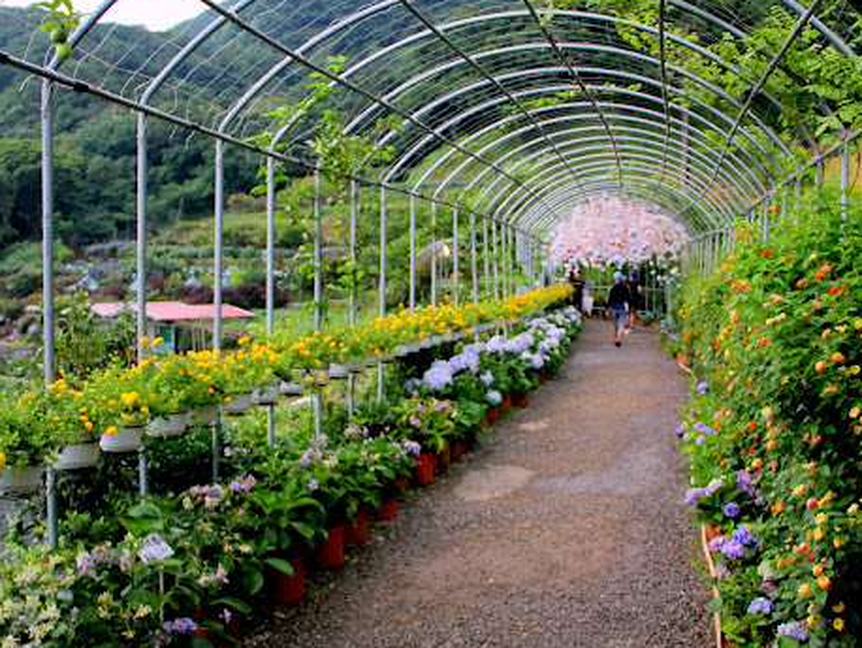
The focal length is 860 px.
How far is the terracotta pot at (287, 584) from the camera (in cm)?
443.8
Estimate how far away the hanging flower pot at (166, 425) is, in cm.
411.9
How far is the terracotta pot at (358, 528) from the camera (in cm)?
540.6
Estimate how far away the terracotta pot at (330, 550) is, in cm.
494.5
